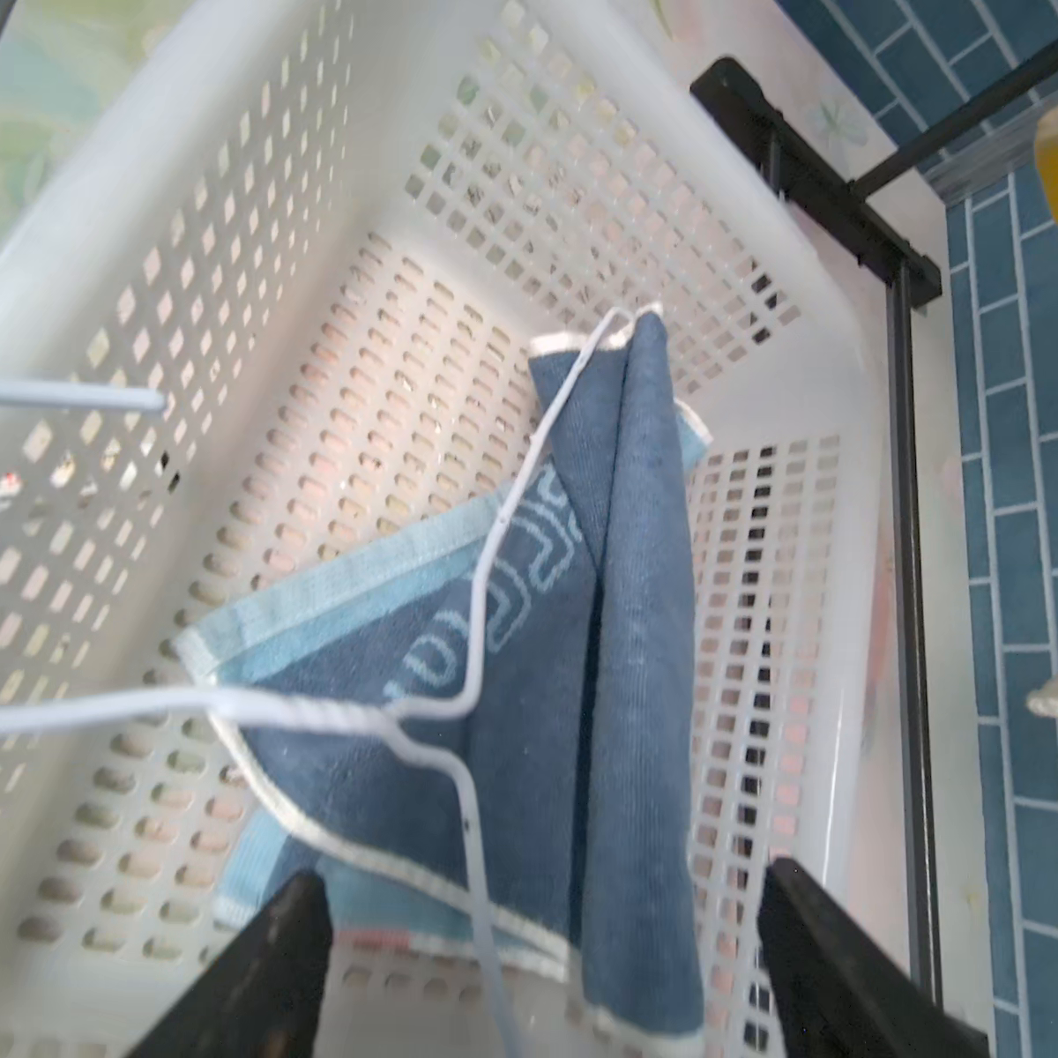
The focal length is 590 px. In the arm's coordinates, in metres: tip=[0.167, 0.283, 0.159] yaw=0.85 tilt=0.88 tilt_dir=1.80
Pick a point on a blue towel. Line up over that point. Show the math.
Blue towel: pixel (629, 643)
Going straight down, the gripper lands at: (310, 782)
Offset right in the image ≈ 0.097 m
Offset up in the image ≈ 0.044 m
Image right, in the arm's axes = (cos(yaw), sin(yaw)) = (cos(0.85), sin(0.85)) = (0.660, 0.751)
Image up, in the arm's axes = (-sin(yaw), cos(yaw)) = (-0.751, 0.660)
Move = offset right · image right + offset up · image up = 0.097 · (0.660, 0.751) + 0.044 · (-0.751, 0.660) = (0.031, 0.102) m
Target = tip + move = (0.167, 0.283) + (0.031, 0.102) = (0.198, 0.385) m
Length of the move = √(0.031² + 0.102²) = 0.107 m
Lined up already (within 0.02 m)? 0.107 ≥ 0.02, so no
